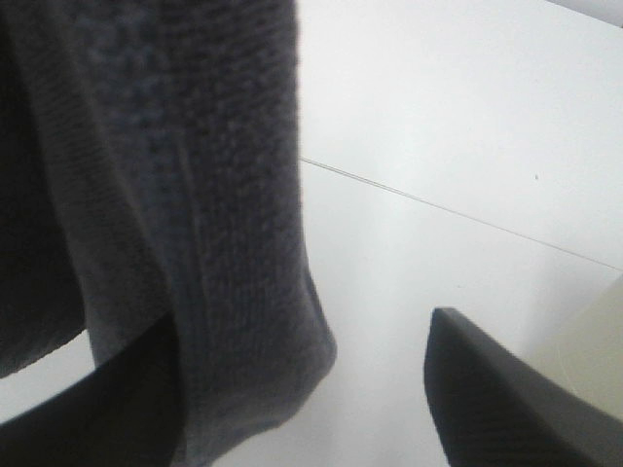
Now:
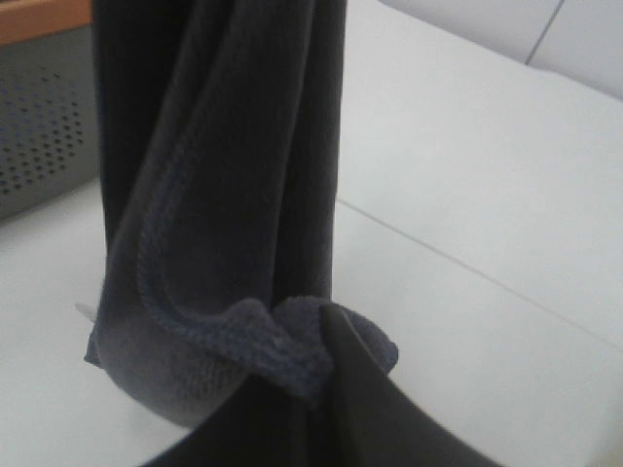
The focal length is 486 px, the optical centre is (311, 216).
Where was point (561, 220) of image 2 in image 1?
[465, 119]
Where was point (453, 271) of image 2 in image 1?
[359, 194]
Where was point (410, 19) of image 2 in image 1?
out of view
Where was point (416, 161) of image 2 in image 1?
[305, 74]
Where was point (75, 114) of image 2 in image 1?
out of view
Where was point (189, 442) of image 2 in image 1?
on the gripper
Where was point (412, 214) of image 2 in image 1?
[308, 136]
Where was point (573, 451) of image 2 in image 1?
hidden
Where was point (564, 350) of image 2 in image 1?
[481, 257]
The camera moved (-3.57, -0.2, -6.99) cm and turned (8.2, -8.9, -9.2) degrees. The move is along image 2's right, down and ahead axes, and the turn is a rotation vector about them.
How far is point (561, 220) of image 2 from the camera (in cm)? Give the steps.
In image 1: (465, 119)
Lens distortion: small
Corrected for the turn = (465, 119) rotated by (-8.2, 8.9, 9.2) degrees = (559, 219)
Shift in x = 559 − 561 = -2 px, too small to triangulate
Depth ≈ 62.4 cm
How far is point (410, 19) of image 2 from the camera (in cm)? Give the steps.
In image 1: out of view, so can't triangulate
Depth ≈ 94.1 cm
